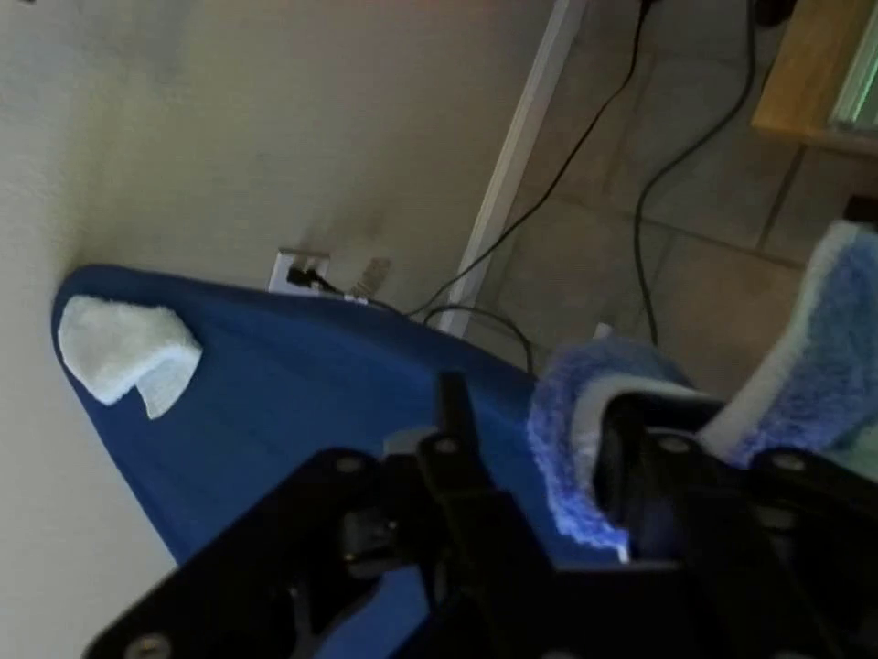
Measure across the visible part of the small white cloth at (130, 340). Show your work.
True size ≈ 11.2 cm
Edges: (110, 405), (141, 305)
Apparent size = √((141 − 110)² + (405 − 305)²) = 105 px
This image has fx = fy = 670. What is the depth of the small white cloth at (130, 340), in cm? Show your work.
Depth = focal length × true size ÷ apparent size = 670 × 11.2 ÷ 105 = 71.5 cm
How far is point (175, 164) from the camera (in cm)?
85.8
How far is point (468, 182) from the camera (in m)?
1.30
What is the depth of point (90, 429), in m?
0.91
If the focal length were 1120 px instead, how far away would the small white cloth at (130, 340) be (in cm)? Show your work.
Depth = focal length × true size ÷ apparent size = 1120 × 11.2 ÷ 105 = 119.5 cm
